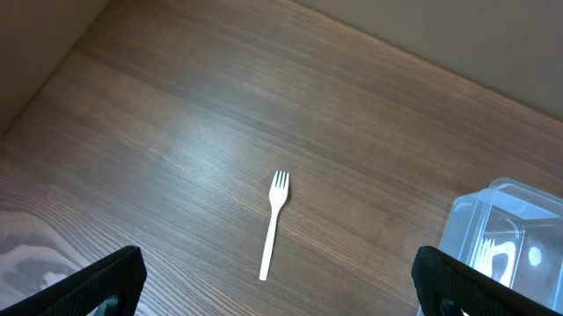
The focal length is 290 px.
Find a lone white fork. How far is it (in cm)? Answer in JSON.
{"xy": [272, 225], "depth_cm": 44.1}
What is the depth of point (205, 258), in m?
0.436
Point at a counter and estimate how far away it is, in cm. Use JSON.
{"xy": [396, 132], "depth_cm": 48.0}
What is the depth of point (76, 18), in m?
0.513
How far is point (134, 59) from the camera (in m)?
0.523
